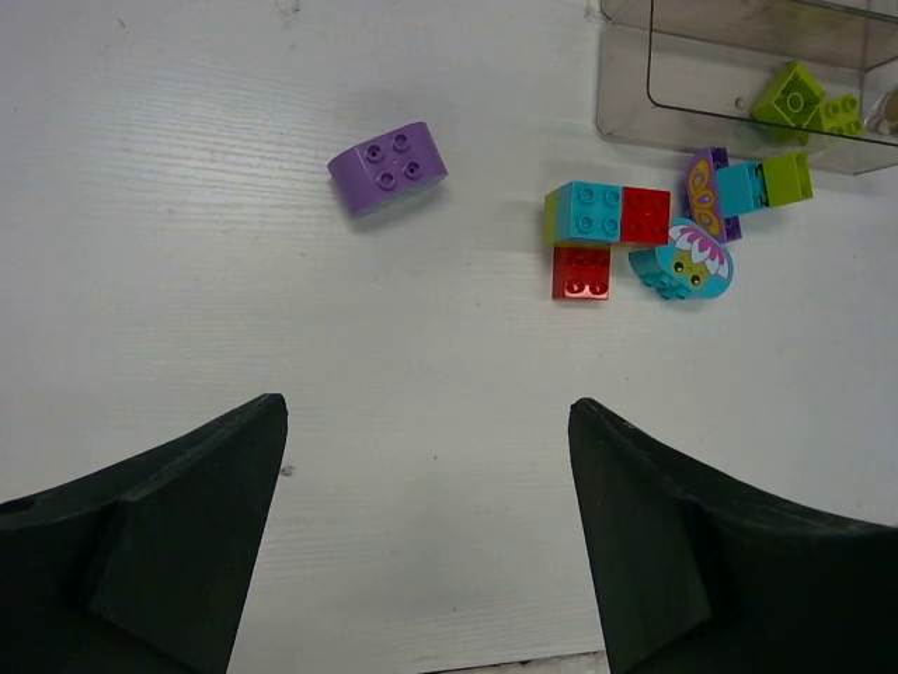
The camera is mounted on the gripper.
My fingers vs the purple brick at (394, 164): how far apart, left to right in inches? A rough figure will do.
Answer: 1 in left.
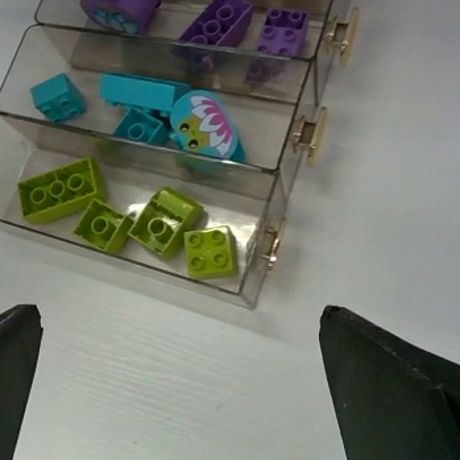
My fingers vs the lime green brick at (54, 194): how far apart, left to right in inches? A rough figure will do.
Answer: 4 in left.
